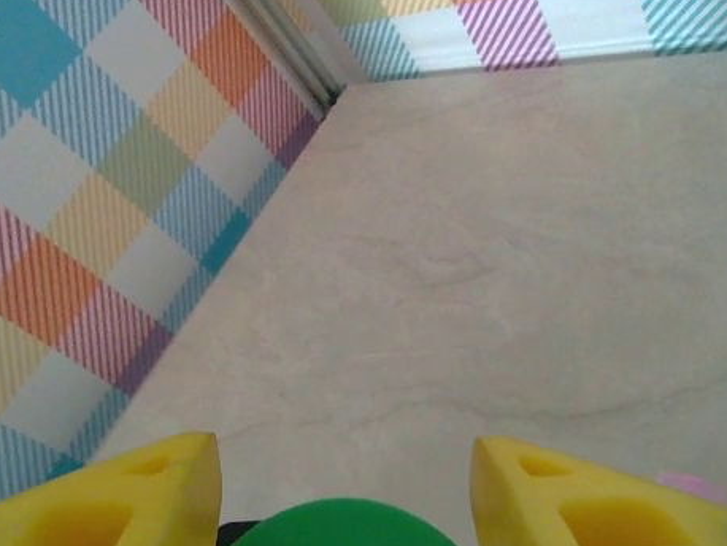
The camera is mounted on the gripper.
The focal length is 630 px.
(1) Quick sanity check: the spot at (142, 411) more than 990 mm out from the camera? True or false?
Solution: False
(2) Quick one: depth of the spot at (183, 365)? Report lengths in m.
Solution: Roughly 0.637 m.
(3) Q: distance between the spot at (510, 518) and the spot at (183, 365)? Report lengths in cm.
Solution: That's roughly 60.3 cm.
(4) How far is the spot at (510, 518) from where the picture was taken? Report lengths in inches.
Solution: 2.9 in, roughly.
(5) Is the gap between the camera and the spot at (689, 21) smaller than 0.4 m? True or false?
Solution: False
